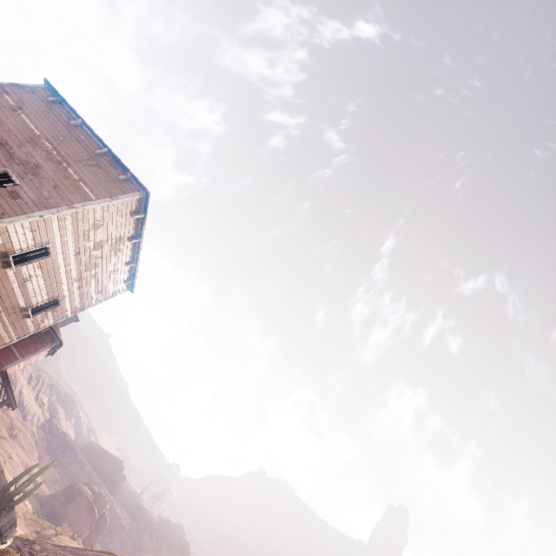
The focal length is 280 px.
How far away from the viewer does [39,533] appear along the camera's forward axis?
21.0 meters

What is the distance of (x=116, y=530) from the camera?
52688 mm

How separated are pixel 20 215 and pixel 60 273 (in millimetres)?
3833

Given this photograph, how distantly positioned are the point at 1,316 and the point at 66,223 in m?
5.48

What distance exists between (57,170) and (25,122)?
3051 mm

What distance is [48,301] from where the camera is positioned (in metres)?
13.5

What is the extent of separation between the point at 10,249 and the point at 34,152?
4.26 metres

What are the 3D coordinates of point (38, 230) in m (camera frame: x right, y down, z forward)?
(-8.84, -1.75, 10.27)

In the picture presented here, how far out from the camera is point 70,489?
119ft

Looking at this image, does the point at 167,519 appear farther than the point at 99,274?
Yes

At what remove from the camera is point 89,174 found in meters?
11.9

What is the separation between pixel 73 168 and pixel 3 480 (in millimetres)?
22049

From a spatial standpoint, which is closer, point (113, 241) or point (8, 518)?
point (113, 241)

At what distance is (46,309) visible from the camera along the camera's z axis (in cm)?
1391

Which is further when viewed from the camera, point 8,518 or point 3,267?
point 8,518

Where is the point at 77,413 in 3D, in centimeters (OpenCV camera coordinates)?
(-5006, 3399, 6950)

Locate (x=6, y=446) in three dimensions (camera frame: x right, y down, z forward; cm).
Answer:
(-3619, 2253, 3706)

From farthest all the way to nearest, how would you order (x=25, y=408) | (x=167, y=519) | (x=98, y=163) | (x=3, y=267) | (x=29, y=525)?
(x=167, y=519) → (x=25, y=408) → (x=29, y=525) → (x=98, y=163) → (x=3, y=267)

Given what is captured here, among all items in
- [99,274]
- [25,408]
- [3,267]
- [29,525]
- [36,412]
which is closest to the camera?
[3,267]

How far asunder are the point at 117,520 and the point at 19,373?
3403cm

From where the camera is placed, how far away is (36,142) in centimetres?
1161

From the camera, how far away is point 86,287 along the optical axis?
48.5 feet

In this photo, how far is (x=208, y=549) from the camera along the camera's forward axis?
77250 mm
